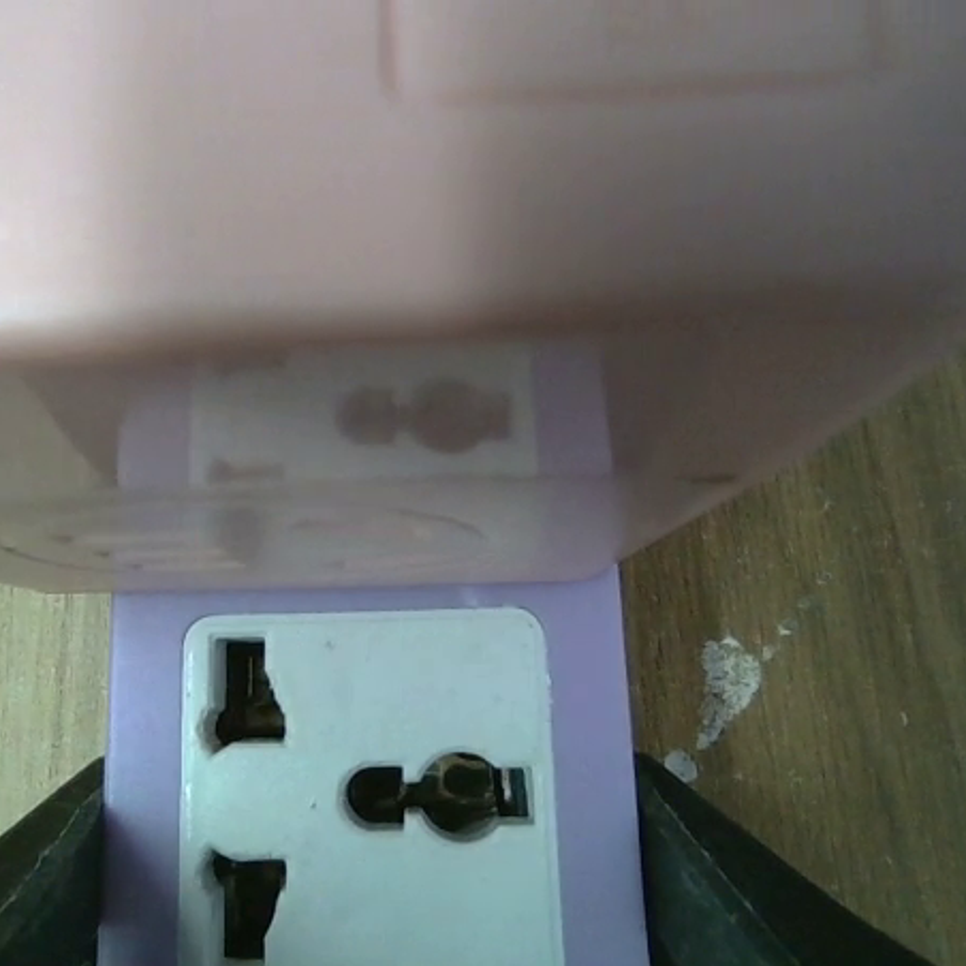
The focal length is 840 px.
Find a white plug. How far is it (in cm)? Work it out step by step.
Position in the image: (419, 896)
Edge pixels: (180, 805), (554, 805)
Size in pixels = 554 - 180 = 374 px
True size: about 3.4 cm
Distance = focal length * true size / size in pixels = 840 * 3.4 / 374 = 7.6 cm
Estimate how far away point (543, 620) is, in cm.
7.9
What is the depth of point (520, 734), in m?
0.076
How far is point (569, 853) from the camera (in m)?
0.073
